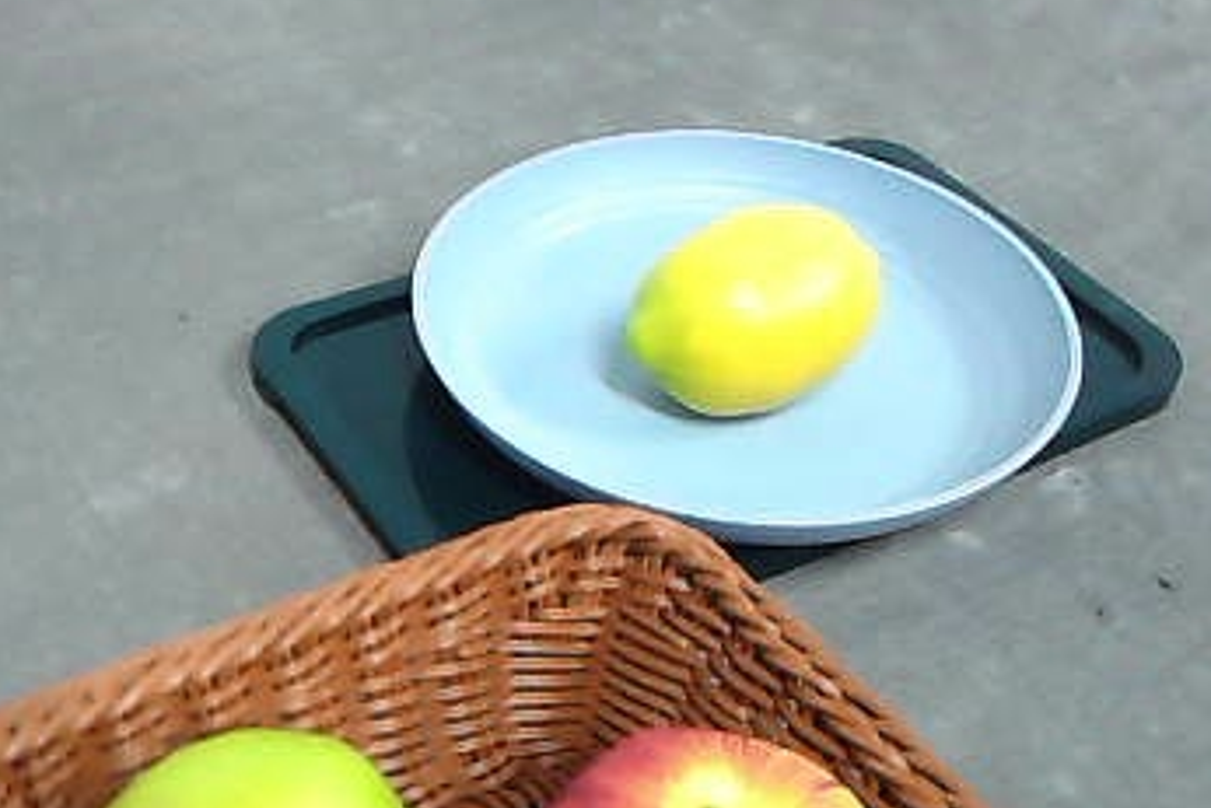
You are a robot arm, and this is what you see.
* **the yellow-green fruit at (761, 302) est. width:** 7 cm
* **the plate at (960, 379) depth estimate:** 51 cm
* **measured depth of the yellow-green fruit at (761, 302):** 46 cm
